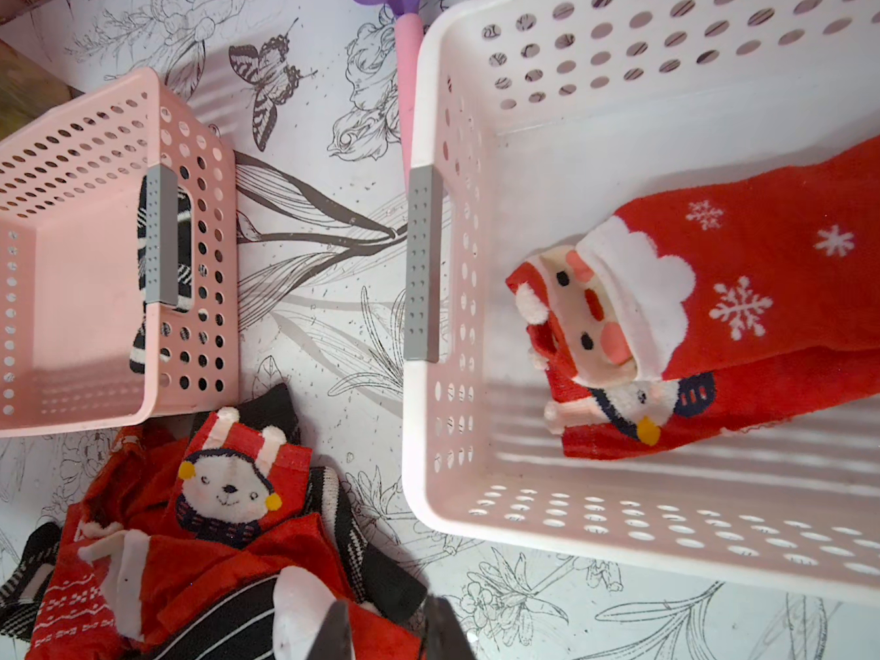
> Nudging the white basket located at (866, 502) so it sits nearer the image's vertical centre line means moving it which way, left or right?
left
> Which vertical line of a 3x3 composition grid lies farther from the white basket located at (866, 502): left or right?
left
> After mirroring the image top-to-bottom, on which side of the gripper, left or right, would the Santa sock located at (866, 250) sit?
right
